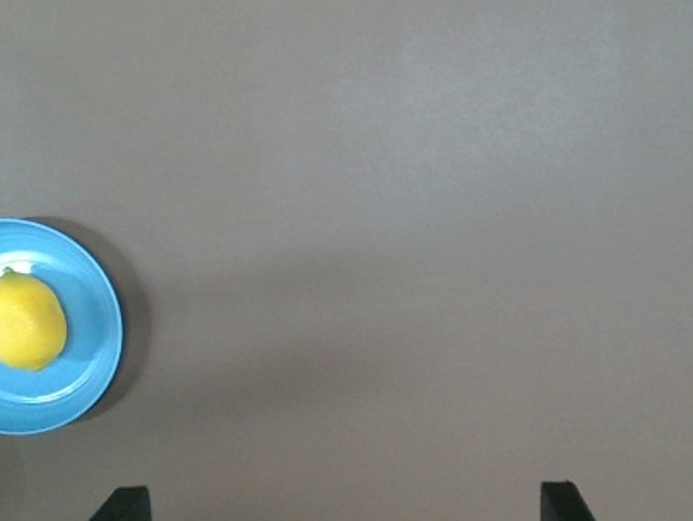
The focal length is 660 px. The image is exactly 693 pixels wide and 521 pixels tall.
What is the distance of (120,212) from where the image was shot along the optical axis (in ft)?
2.03

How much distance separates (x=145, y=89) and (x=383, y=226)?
0.25m

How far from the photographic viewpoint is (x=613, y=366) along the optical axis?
23.95 inches

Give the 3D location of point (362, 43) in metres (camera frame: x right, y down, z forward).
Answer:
(0.015, -0.193, 0.586)

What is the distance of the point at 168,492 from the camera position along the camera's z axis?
25.52 inches

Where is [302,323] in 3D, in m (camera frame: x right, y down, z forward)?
(-0.040, 0.059, 0.621)

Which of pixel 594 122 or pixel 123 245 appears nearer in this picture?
pixel 594 122

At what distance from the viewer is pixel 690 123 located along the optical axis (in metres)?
0.58

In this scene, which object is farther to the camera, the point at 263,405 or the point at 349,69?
the point at 263,405

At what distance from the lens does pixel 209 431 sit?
639 millimetres

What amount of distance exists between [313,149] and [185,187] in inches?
4.79

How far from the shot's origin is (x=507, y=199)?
1.952ft

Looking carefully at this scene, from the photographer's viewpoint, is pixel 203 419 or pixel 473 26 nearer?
pixel 473 26

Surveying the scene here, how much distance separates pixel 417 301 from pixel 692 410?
284mm

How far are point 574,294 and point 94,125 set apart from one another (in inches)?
18.29

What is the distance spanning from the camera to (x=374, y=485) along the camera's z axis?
0.64 metres

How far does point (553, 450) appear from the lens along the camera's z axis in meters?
0.62
